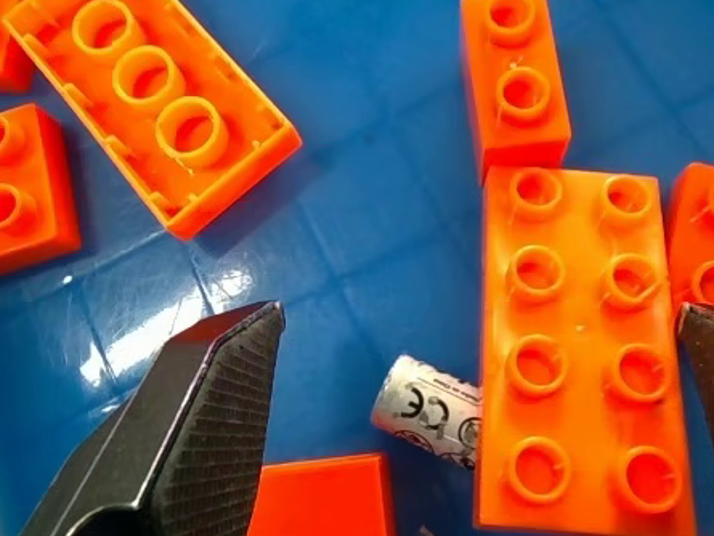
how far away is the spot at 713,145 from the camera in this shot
12.6 cm.
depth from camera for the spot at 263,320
9.3 cm.
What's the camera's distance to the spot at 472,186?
13.1 cm.
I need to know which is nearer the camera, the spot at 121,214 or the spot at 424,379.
The spot at 424,379.
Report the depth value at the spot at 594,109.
13.2 cm.
